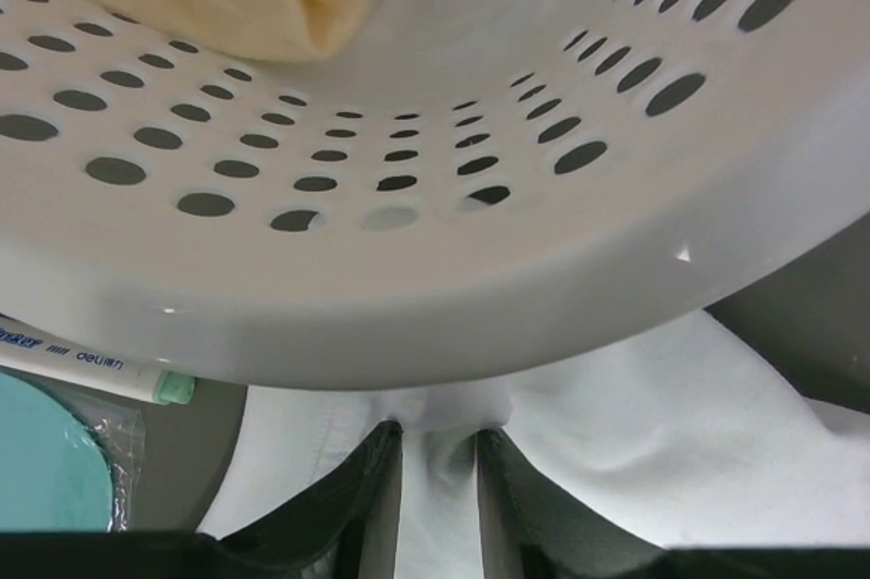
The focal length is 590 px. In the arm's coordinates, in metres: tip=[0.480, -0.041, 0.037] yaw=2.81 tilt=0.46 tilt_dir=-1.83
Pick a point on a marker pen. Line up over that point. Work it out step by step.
Marker pen: pixel (51, 353)
Going straight down, the gripper lands at: (437, 421)
Offset right in the picture ~ -0.103 m
Offset up in the picture ~ 0.019 m
Picture right, in the arm's axes = (cos(yaw), sin(yaw)) = (cos(2.81), sin(2.81)) = (-0.946, 0.326)
Picture up, in the arm's axes = (-sin(yaw), cos(yaw)) = (-0.326, -0.946)
Move = offset right * picture right + offset up * picture up = -0.103 * (-0.946, 0.326) + 0.019 * (-0.326, -0.946) = (0.091, -0.052) m
Goal = tip + move = (0.480, -0.041) + (0.091, -0.052) = (0.571, -0.093) m
Distance to move = sqrt(0.091**2 + (-0.052)**2) = 0.105 m
Already lined up (within 0.02 m)? 0.105 >= 0.02, so no
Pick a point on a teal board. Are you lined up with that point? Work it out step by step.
Teal board: pixel (14, 464)
Going straight down, the gripper lands at: (437, 421)
Offset right in the picture ~ -0.135 m
Offset up in the picture ~ -0.025 m
Picture right, in the arm's axes = (cos(yaw), sin(yaw)) = (cos(2.81), sin(2.81)) = (-0.946, 0.326)
Picture up, in the arm's axes = (-sin(yaw), cos(yaw)) = (-0.326, -0.946)
Move = offset right * picture right + offset up * picture up = -0.135 * (-0.946, 0.326) + (-0.025) * (-0.326, -0.946) = (0.136, -0.020) m
Goal = tip + move = (0.480, -0.041) + (0.136, -0.020) = (0.616, -0.061) m
Distance to move = sqrt(0.136**2 + (-0.020)**2) = 0.137 m
Lined up (within 0.02 m)? 0.137 >= 0.02, so no
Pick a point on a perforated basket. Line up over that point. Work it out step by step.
Perforated basket: pixel (396, 225)
Going straight down, the gripper lands at: (437, 421)
Offset right in the picture ~ -0.001 m
Offset up in the picture ~ 0.064 m
Picture right, in the arm's axes = (cos(yaw), sin(yaw)) = (cos(2.81), sin(2.81)) = (-0.946, 0.326)
Picture up, in the arm's axes = (-sin(yaw), cos(yaw)) = (-0.326, -0.946)
Move = offset right * picture right + offset up * picture up = -0.001 * (-0.946, 0.326) + 0.064 * (-0.326, -0.946) = (-0.020, -0.061) m
Goal = tip + move = (0.480, -0.041) + (-0.020, -0.061) = (0.460, -0.102) m
Distance to move = sqrt((-0.020)**2 + (-0.061)**2) = 0.064 m
Already lined up (within 0.02 m)? 0.064 >= 0.02, so no
